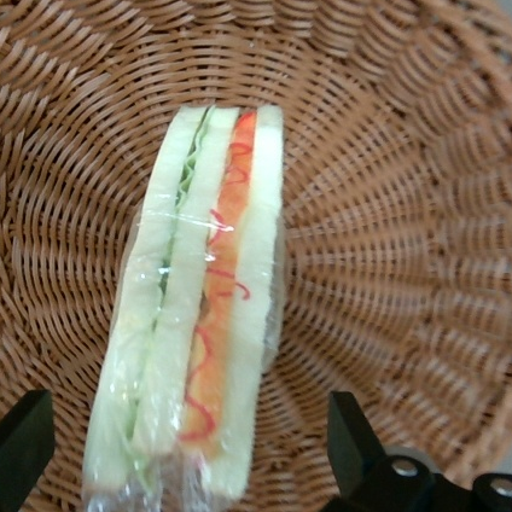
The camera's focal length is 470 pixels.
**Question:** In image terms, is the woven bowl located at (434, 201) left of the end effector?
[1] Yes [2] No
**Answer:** 2

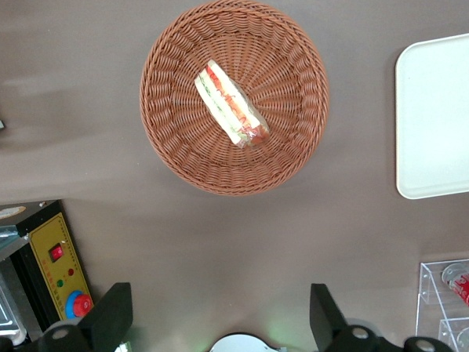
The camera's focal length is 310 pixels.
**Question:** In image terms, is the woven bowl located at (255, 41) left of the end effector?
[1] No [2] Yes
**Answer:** 1

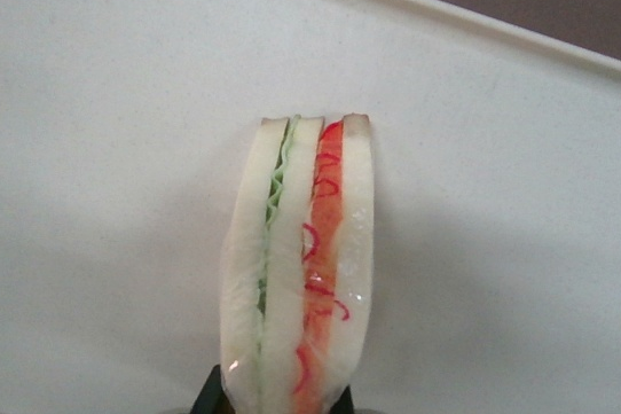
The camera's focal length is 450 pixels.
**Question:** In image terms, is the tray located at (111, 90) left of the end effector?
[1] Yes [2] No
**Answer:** 1

